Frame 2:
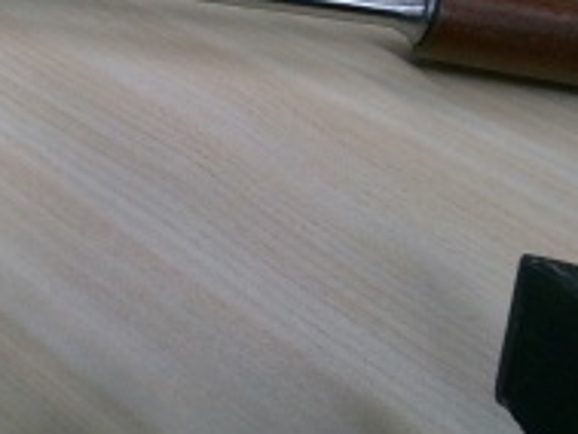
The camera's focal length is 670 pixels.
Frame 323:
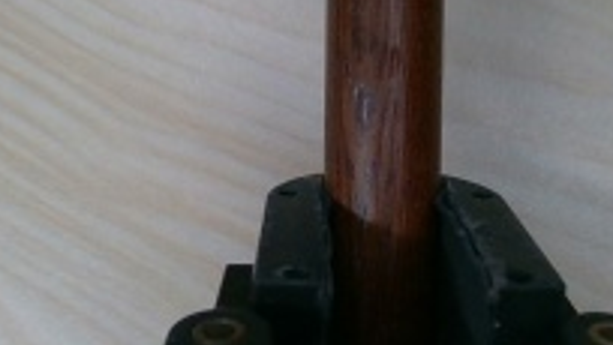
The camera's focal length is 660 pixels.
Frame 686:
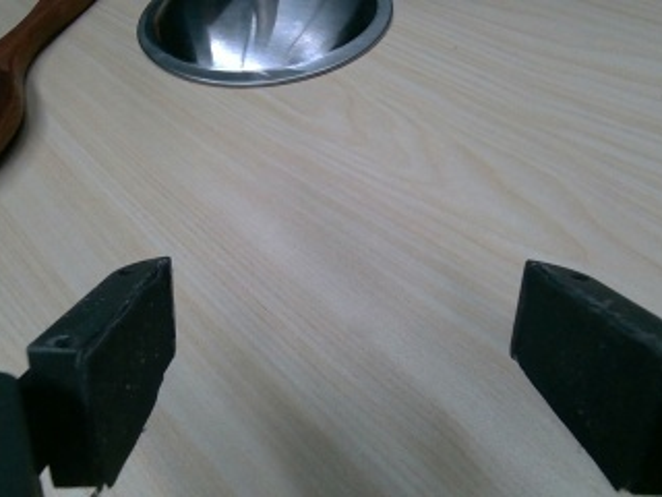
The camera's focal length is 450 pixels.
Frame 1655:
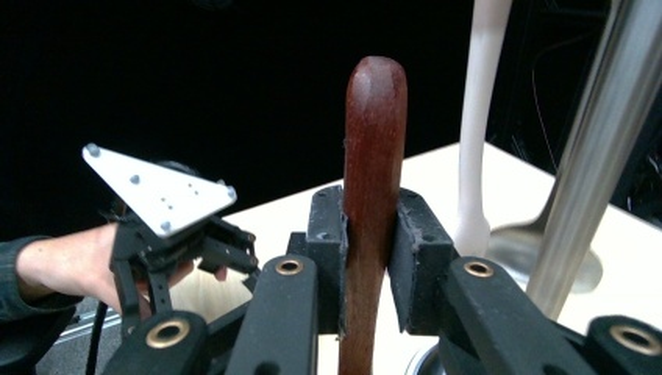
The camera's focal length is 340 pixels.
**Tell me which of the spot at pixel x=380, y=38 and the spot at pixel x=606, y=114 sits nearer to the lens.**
The spot at pixel x=606, y=114

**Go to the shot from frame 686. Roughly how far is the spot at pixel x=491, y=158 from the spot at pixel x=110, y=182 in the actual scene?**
Approx. 0.159 m

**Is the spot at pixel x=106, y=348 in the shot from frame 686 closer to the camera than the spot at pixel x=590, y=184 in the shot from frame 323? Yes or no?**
Yes

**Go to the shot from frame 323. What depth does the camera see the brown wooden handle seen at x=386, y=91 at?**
Approx. 0.087 m

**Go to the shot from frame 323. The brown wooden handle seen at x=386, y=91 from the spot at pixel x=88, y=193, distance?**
Approx. 0.091 m

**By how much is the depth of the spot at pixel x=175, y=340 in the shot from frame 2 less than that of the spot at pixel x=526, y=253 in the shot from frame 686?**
0.038 m

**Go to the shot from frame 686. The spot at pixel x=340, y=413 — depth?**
Approx. 0.129 m

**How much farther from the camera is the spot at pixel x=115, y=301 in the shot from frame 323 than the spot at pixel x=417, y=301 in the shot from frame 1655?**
0.074 m

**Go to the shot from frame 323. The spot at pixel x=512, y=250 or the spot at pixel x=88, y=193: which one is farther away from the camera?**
The spot at pixel x=88, y=193

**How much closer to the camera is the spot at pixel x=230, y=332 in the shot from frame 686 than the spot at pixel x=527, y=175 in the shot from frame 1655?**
0.368 m

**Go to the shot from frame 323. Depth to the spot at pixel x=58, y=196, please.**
Approx. 0.153 m

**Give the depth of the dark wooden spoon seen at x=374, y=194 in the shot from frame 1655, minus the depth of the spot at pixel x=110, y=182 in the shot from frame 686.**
-0.104 m

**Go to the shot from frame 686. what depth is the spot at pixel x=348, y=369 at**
Approx. 0.136 m

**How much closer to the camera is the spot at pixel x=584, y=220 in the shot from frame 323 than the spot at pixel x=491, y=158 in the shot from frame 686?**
0.052 m

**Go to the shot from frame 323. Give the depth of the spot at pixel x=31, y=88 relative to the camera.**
Approx. 0.159 m

